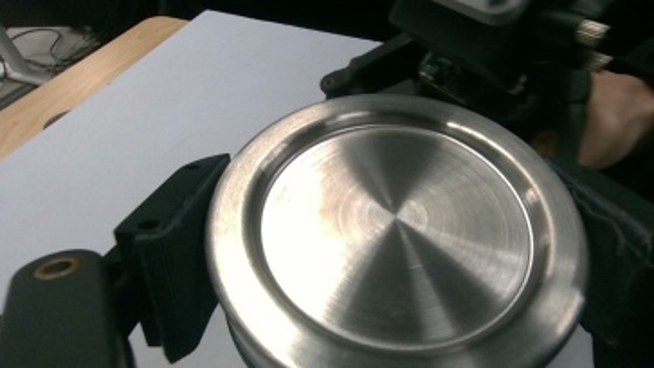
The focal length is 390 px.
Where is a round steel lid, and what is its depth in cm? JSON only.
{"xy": [397, 249], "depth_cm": 7.8}
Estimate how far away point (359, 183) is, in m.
0.087
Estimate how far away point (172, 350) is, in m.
0.077
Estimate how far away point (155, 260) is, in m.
0.071
